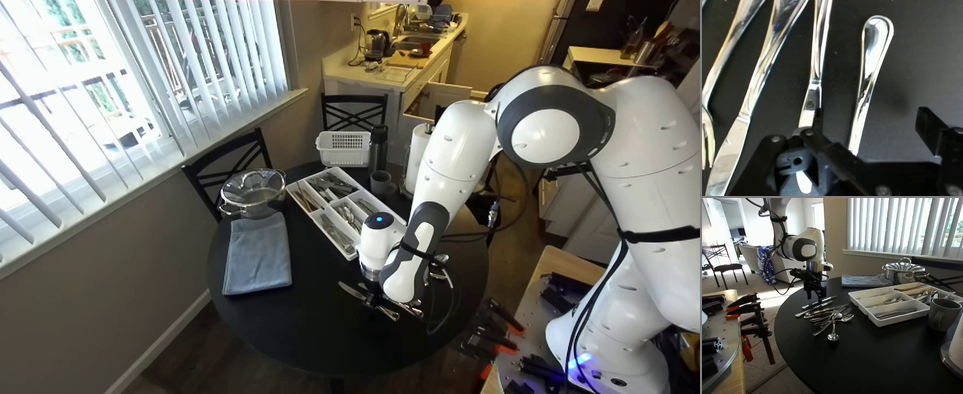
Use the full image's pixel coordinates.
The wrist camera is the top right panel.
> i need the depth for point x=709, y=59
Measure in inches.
6.1 in
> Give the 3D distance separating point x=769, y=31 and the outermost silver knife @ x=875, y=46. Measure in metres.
0.082 m
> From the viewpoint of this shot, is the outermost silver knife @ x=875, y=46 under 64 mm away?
no
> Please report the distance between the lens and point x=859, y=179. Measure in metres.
0.074 m
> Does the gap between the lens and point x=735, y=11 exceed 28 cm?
no
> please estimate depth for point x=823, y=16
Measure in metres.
0.150 m
